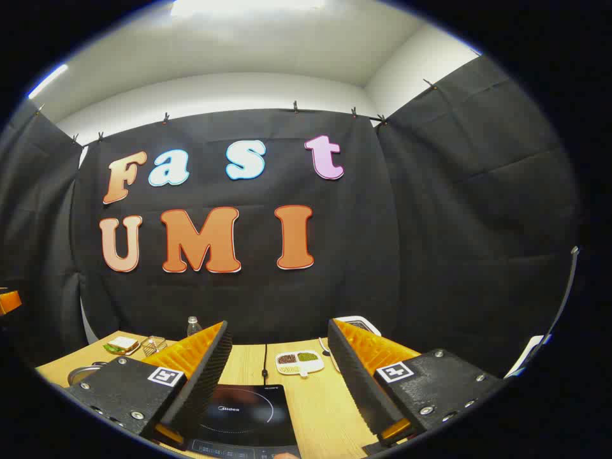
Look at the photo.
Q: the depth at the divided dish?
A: Depth: 572 millimetres.
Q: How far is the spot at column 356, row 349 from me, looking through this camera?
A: That's 97 millimetres.
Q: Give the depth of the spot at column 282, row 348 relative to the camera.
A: Its depth is about 695 millimetres.
